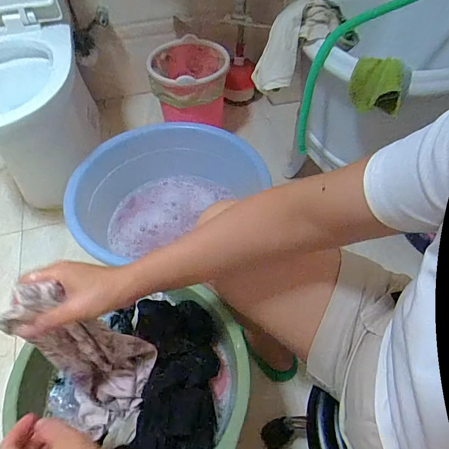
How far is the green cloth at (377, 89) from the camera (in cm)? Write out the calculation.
Edges: (348, 86), (404, 86)
Physical span ≈ 10.3 cm
Span in pixels = 404 − 348 = 56 px
Focal length ≈ 350 px
Depth = focal length × physical span / span in pixels = 350 × 10.3 / 56 = 64.4 cm
